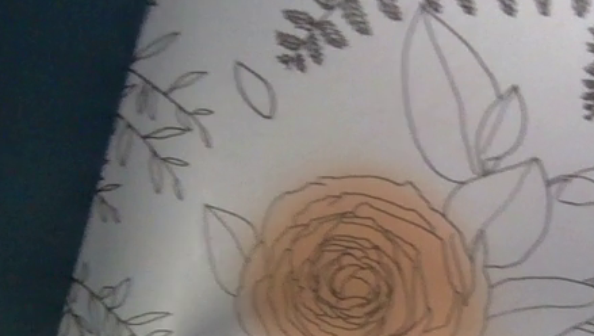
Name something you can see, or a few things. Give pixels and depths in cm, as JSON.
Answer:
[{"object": "floral bench", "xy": [587, 77], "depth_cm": 7.8}]

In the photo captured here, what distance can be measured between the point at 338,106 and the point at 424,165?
0.052ft

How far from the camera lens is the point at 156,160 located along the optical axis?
3.98 inches

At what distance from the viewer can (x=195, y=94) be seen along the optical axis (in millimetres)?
97

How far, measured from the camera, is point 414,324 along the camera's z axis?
93 millimetres

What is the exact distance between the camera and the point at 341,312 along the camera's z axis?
96 mm

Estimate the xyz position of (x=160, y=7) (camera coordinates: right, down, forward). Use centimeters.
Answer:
(-2.0, -2.4, 9.6)

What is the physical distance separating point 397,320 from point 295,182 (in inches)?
1.11

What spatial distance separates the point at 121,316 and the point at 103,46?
0.048m

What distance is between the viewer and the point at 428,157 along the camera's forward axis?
0.087 metres

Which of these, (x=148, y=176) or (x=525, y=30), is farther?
(x=148, y=176)

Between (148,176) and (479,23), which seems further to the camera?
(148,176)

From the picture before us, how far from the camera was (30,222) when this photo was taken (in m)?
0.093

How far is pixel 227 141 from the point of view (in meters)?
0.097

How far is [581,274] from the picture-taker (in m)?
0.083

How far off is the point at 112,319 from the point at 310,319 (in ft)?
0.121

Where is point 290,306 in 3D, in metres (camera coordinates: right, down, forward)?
(-0.001, 0.024, 0.099)
